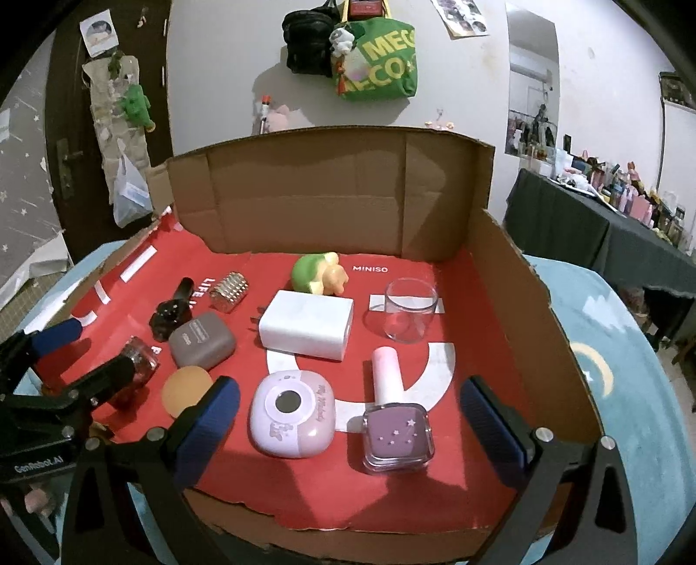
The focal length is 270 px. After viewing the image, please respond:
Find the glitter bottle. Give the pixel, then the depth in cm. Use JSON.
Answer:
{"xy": [139, 361], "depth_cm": 14.7}

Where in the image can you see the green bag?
[383,61]

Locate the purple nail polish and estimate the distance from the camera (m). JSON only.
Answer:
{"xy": [398, 437], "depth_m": 0.117}

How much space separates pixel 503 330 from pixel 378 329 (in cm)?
9.5

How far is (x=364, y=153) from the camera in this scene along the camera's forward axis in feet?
0.72

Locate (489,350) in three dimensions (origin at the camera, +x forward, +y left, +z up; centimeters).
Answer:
(16.3, -9.7, -3.4)

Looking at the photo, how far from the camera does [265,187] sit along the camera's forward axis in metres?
0.26

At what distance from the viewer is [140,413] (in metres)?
0.13

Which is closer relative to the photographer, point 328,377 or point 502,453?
point 502,453

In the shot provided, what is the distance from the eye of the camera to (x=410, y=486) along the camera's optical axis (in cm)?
11.0

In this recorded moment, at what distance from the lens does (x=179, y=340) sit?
166 millimetres

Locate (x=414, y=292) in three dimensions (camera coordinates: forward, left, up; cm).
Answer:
(24.1, -6.1, 0.9)

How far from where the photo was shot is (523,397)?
119 mm

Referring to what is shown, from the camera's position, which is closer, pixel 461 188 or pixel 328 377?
pixel 328 377

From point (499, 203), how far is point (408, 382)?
1.31 meters

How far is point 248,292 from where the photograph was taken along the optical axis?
244 mm

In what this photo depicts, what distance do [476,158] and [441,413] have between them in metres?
0.21

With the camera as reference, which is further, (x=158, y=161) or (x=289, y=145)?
(x=158, y=161)

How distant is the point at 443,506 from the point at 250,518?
0.10 metres

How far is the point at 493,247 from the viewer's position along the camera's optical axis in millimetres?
182
